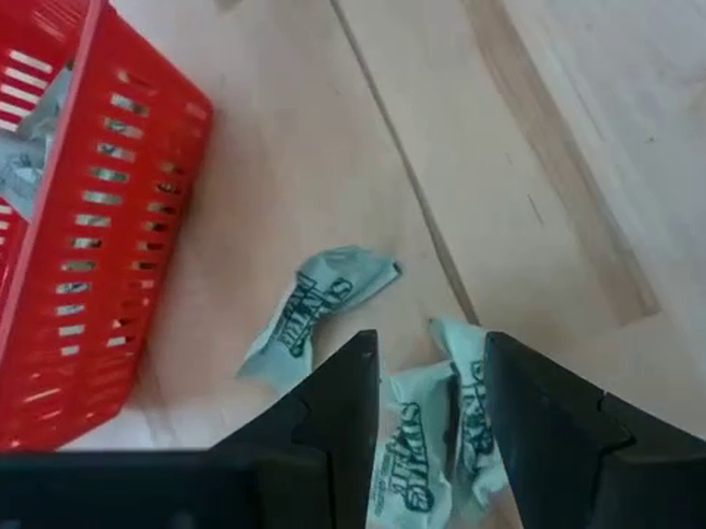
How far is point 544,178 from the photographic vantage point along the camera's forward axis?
4.94 inches

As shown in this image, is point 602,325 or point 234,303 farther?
point 234,303

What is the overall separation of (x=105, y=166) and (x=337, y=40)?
0.082 meters

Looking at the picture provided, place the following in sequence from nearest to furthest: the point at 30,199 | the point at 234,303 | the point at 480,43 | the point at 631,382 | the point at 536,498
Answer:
the point at 536,498, the point at 631,382, the point at 480,43, the point at 234,303, the point at 30,199

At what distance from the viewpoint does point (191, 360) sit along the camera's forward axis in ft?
0.581

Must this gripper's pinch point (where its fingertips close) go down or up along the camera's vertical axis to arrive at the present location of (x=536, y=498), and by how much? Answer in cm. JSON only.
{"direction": "down", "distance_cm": 1.9}

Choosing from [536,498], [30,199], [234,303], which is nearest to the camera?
[536,498]

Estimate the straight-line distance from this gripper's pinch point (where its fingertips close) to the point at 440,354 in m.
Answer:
0.029

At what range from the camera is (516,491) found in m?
0.085

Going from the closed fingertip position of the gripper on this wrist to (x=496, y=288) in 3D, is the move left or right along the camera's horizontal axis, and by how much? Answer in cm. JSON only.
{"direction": "right", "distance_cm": 2.1}

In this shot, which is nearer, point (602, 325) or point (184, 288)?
point (602, 325)

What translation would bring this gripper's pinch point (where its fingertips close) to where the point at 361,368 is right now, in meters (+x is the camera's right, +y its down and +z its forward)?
(-0.017, -0.002, -0.023)

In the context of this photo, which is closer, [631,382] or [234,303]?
[631,382]

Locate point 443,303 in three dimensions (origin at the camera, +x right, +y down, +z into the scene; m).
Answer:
(0.026, 0.011, 0.136)

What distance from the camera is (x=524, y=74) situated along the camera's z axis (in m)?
0.130

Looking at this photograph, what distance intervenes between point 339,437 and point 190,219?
0.450 feet

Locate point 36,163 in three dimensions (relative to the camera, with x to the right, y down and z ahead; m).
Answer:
(-0.119, -0.038, 0.189)

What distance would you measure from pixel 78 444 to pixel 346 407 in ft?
0.592

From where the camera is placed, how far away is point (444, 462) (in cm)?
12.2

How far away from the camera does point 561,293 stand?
0.400 feet

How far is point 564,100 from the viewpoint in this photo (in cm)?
12.4

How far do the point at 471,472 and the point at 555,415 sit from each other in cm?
5.8

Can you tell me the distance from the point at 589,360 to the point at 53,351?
0.152 meters

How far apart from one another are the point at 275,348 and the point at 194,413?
0.049 meters

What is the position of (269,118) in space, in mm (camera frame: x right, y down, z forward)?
(-28, -51, 168)

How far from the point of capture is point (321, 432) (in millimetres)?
63

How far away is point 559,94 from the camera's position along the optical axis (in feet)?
0.410
